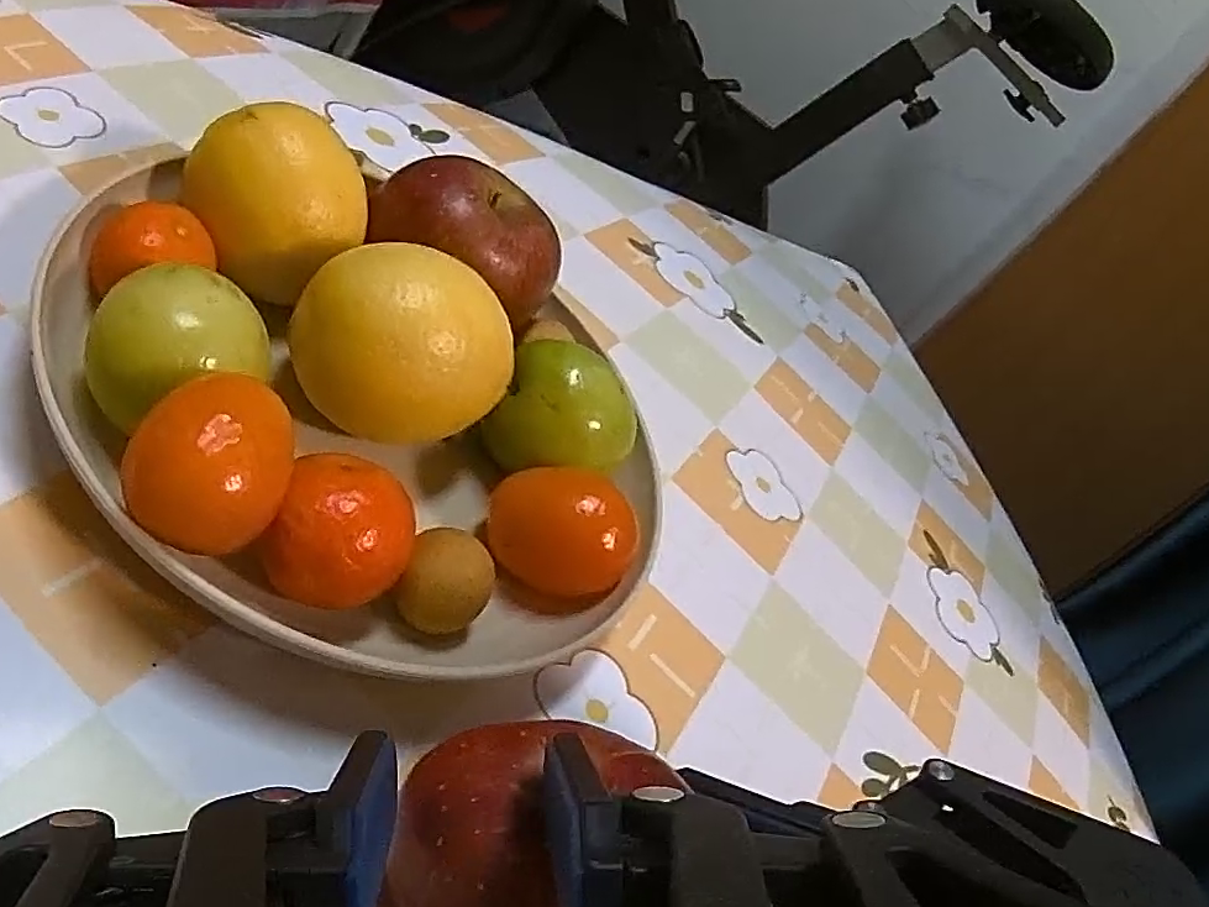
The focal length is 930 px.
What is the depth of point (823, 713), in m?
0.31
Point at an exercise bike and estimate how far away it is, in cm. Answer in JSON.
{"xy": [497, 11], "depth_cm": 120.8}
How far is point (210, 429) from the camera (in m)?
0.18
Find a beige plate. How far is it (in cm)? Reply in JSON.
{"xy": [448, 480], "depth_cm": 27.7}
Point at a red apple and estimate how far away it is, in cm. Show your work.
Position in the image: (462, 206)
Endpoints: (387, 178), (556, 277)
Size in pixels = √((556 - 387)² + (277 - 178)²) = 196 px
Real size ≈ 6.2 cm
Depth = focal length · real size / size in pixels = 930 · 6.2 / 196 = 29.4 cm
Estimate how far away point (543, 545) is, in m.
0.25
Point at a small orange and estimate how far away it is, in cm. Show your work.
Position in the image: (209, 464)
Endpoints: (180, 547), (237, 374)
Size in pixels = √((237 - 180)² + (547 - 374)²) = 182 px
Real size ≈ 3.9 cm
Depth = focal length · real size / size in pixels = 930 · 3.9 / 182 = 19.9 cm
